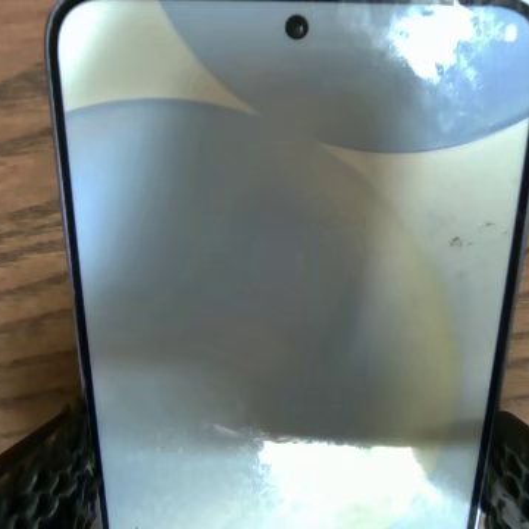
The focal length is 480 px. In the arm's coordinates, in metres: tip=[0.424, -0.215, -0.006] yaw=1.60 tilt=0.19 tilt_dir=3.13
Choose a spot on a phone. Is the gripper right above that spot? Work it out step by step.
Phone: pixel (300, 137)
Where the gripper would land: (291, 434)
Offset right in the picture ≈ 0.001 m
Offset up in the picture ≈ 0.057 m
Picture right, in the arm's axes = (cos(yaw), sin(yaw)) = (cos(1.60), sin(1.60)) = (-0.029, 1.000)
Picture up, in the arm's axes = (-sin(yaw), cos(yaw)) = (-1.000, -0.029)
Move = offset right * picture right + offset up * picture up = 0.001 * (-0.029, 1.000) + 0.057 * (-1.000, -0.029) = (-0.057, -0.001) m
New position = tip + move = (0.424, -0.215) + (-0.057, -0.001) = (0.367, -0.216) m
Distance to move = sqrt((-0.057)^2 + (-0.001)^2) = 0.057 m
Lined up (within 0.02 m)? 0.057 >= 0.02, so no
